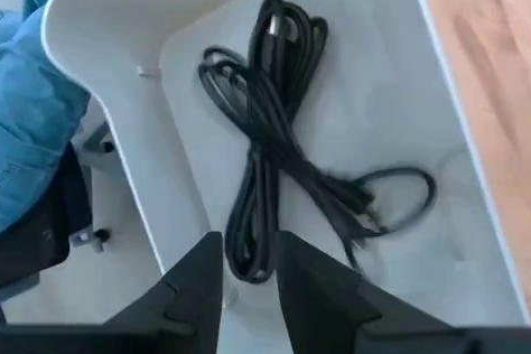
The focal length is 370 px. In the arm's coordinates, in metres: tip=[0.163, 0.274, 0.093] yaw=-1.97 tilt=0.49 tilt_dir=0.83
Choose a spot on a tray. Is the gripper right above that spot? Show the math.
Tray: at (444, 149)
Spot straight below the gripper: (315, 187)
Offset right in the image: about 0.056 m
Offset up in the image: about 0.021 m
Image right, in the arm's axes = (cos(yaw), sin(yaw)) = (cos(-1.97), sin(-1.97)) = (-0.389, -0.921)
Image up, in the arm's axes = (-sin(yaw), cos(yaw)) = (0.921, -0.389)
Move = offset right * image right + offset up * image up = 0.056 * (-0.389, -0.921) + 0.021 * (0.921, -0.389) = (-0.002, -0.060) m
Goal = tip + move = (0.163, 0.274) + (-0.002, -0.060) = (0.161, 0.214) m
Distance to move = sqrt((-0.002)^2 + (-0.060)^2) = 0.060 m
Lined up (within 0.02 m)? 0.060 >= 0.02, so no
